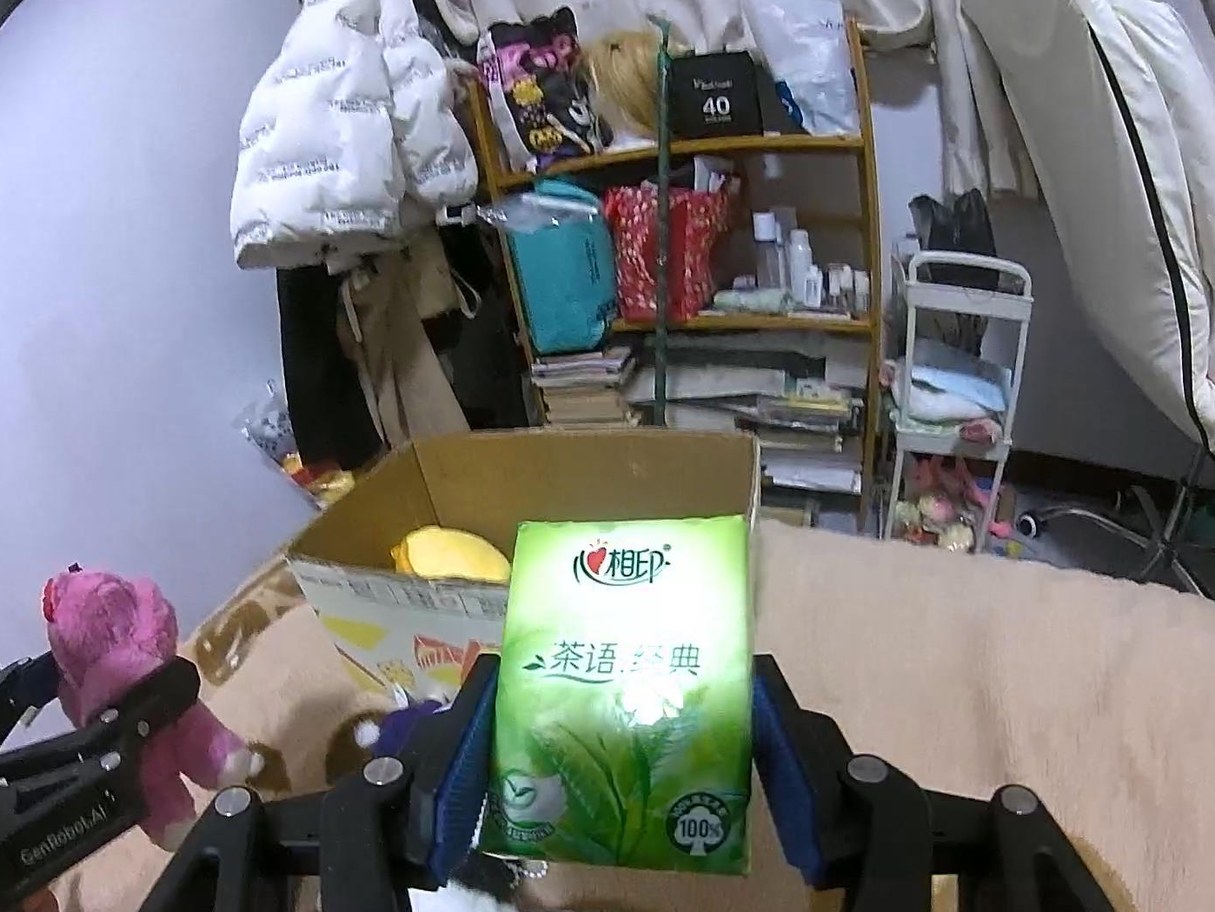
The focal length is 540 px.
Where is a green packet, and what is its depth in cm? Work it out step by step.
Location: (625, 683)
Endpoints: (498, 687), (750, 695)
Apparent span = √((750 − 498)² + (695 − 687)²) = 252 px
Actual span ≈ 4.9 cm
Depth = focal length × actual span / apparent span = 540 × 4.9 / 252 = 10.5 cm
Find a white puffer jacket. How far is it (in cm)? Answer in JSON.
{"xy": [349, 123], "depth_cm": 57.2}
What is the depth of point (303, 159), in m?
0.560
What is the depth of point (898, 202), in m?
0.847
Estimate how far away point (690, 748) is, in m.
0.092
